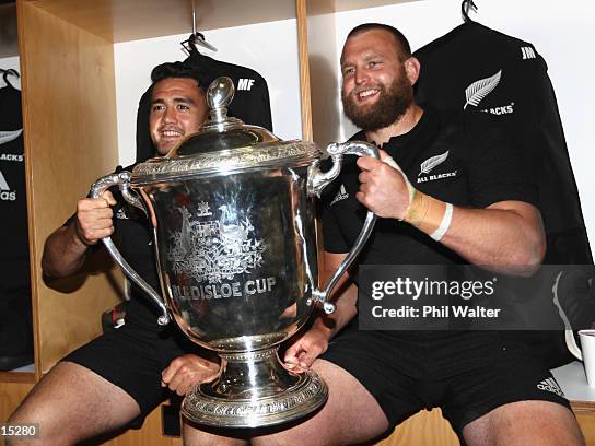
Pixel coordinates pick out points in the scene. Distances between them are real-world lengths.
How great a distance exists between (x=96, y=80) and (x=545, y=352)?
151cm

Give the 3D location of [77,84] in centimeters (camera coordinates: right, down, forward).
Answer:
(-65, -41, 186)

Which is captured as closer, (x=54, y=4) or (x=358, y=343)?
(x=358, y=343)

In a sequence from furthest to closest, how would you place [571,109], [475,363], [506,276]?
[571,109] > [506,276] > [475,363]

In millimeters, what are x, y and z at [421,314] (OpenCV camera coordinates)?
(267, 196, 1357)

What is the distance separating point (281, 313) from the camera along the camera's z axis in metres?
0.96

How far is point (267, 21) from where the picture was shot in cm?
194

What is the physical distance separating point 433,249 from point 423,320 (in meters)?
0.15

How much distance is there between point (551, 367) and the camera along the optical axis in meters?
1.48

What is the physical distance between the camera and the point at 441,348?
50.8 inches

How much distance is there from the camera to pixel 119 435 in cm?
153

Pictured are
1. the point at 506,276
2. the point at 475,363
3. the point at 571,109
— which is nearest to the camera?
the point at 475,363

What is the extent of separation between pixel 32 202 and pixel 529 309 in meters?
1.28

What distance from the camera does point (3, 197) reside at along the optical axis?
202cm

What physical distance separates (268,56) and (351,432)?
121cm

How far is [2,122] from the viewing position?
207 centimetres

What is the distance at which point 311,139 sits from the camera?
1.45 metres

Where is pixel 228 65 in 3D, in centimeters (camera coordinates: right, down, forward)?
(-20, -46, 184)

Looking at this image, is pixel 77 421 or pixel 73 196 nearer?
pixel 77 421

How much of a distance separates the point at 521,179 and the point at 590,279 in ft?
1.41

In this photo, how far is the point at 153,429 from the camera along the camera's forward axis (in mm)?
1504

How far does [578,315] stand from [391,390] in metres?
0.54

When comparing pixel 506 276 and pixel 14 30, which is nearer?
pixel 506 276
